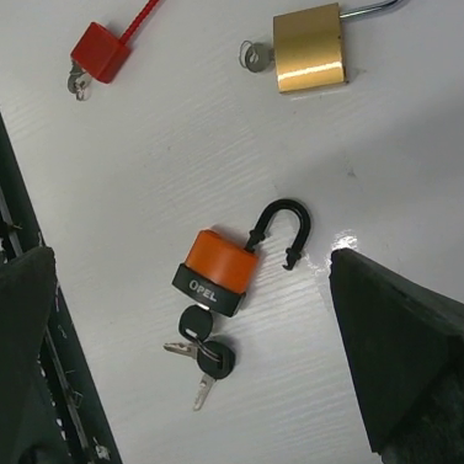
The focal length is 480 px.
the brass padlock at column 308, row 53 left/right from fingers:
6.7 centimetres to the right
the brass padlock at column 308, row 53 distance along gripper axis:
16.7 centimetres
